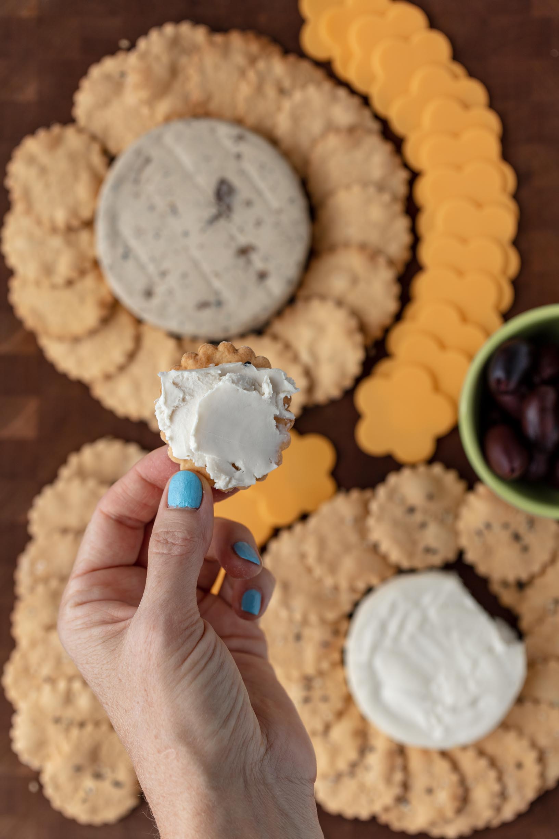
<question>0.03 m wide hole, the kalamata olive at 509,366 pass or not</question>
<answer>yes</answer>
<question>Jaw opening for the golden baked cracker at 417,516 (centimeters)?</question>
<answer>That'd be about 5.3 cm.</answer>
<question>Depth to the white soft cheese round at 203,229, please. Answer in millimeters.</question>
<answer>Looks like 397 mm.</answer>
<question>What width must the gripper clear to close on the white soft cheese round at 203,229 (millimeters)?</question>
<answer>Somewhere near 105 mm.</answer>
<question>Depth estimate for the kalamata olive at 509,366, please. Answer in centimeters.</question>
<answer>It's about 35.6 cm away.</answer>
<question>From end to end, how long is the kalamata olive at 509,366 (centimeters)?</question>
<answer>around 2.6 cm</answer>
